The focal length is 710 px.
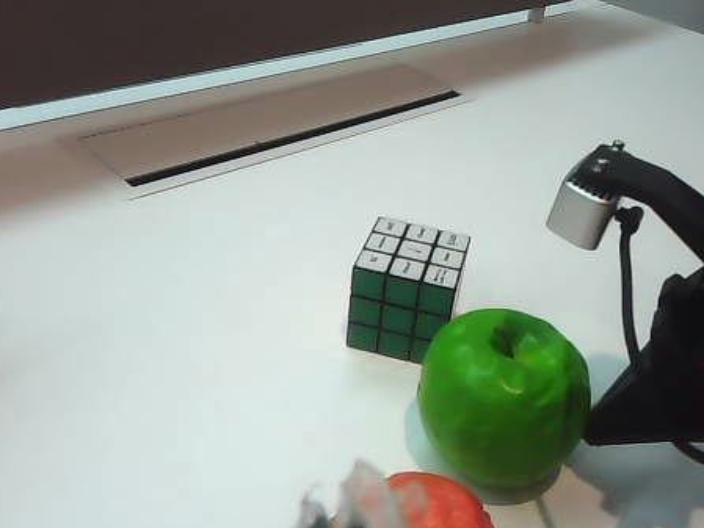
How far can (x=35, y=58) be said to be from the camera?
0.576 meters

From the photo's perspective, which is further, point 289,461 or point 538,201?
point 538,201

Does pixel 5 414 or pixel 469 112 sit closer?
pixel 5 414

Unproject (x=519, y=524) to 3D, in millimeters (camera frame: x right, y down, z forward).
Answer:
(77, 119, 322)

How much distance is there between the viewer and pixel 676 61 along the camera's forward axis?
905mm

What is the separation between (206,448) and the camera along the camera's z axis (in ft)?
1.138

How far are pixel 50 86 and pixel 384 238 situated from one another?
34.8 cm

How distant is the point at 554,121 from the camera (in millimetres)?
711

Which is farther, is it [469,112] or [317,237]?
[469,112]

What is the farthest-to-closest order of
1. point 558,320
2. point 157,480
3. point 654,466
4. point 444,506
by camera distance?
point 558,320, point 654,466, point 157,480, point 444,506

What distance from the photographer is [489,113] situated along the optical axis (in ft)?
2.348

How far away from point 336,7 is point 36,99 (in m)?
0.312

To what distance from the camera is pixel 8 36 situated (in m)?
0.555

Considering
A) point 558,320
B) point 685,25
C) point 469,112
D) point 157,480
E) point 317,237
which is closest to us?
point 157,480

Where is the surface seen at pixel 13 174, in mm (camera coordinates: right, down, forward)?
(-246, -65, 541)

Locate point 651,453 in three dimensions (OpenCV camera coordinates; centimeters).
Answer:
(15.5, 9.8, 36.0)

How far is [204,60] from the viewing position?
2.219ft

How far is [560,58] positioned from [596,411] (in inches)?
26.15

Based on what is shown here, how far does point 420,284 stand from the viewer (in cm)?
37.4

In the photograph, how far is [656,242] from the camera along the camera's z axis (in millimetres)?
533

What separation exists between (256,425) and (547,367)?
149 mm

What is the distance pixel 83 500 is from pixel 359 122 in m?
0.437

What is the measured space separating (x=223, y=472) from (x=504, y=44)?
72.6cm
